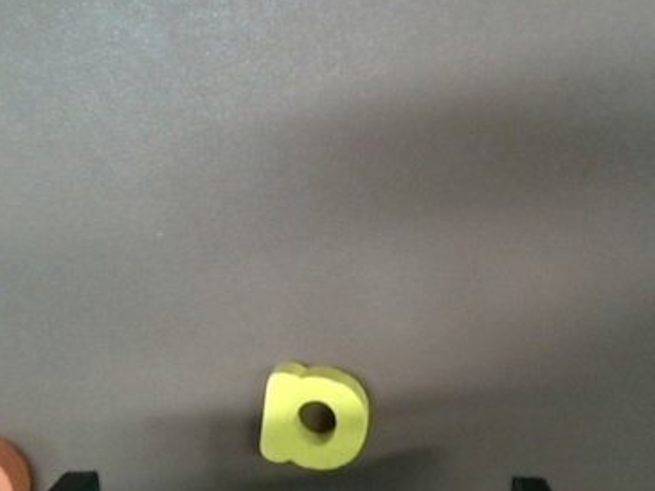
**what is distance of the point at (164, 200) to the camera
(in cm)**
16.5 cm or so.

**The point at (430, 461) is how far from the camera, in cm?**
17.3 cm, roughly.

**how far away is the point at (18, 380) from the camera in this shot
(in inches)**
7.1 in from the camera.

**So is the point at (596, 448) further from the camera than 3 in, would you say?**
yes

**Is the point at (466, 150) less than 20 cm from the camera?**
yes

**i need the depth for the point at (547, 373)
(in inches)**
Maybe 6.5 in.

